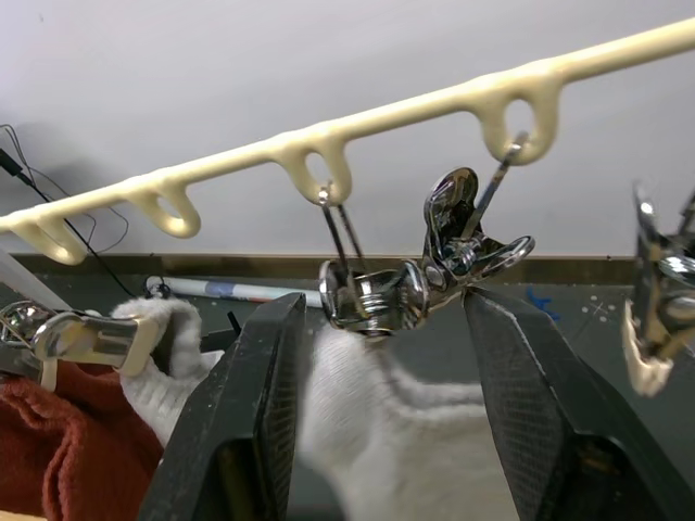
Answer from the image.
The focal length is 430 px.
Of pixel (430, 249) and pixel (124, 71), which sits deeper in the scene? pixel (124, 71)
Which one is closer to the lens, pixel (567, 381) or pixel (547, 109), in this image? The closer one is pixel (567, 381).
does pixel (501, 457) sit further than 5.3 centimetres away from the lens yes
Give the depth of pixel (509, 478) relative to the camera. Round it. Around 8 centimetres.
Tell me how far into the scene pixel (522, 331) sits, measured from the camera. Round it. 7 centimetres.
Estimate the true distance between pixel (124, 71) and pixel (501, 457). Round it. Best guess: 95 centimetres.
